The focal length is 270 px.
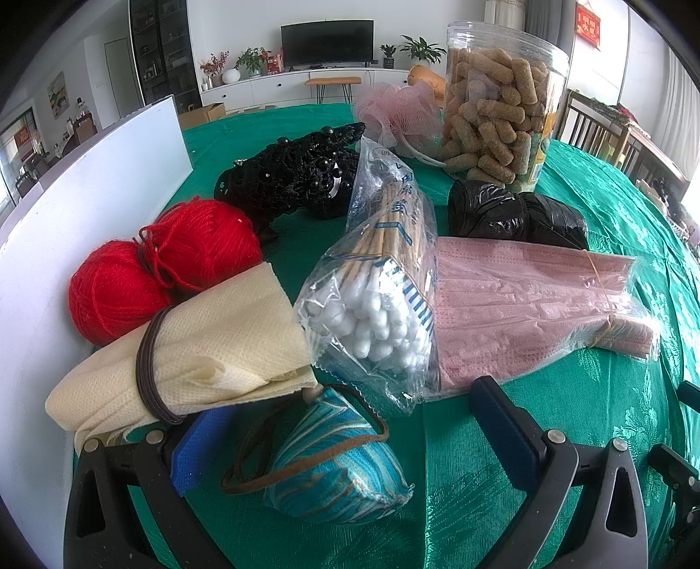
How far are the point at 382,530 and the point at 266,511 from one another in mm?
47

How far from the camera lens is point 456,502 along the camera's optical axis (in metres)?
0.080

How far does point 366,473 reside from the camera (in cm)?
6.5

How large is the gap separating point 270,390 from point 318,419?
1.8 cm

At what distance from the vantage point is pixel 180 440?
0.060 metres

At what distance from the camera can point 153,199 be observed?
19.1cm

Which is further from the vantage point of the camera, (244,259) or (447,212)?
(447,212)

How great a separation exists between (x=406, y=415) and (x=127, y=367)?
0.364 ft

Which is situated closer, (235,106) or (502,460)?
(502,460)

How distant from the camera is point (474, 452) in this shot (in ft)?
0.304

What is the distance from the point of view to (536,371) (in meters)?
0.113

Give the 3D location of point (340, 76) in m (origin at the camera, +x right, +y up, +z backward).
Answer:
(-0.120, 2.013, -1.799)

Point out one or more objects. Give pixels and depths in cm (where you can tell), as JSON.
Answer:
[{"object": "pink mesh puff", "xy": [398, 110]}, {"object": "white board", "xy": [66, 245]}, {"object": "black bag roll", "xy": [516, 210], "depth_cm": 13.9}, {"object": "rolled cream cloth", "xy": [193, 346], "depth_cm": 7.4}, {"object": "teal striped pouch", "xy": [337, 464], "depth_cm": 6.3}]

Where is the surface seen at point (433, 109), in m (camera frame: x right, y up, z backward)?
(0.064, 0.152, -0.168)

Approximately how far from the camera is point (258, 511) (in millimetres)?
80

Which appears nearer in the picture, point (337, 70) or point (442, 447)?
point (442, 447)

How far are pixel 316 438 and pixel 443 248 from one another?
120mm

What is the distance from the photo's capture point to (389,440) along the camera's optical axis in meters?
0.101
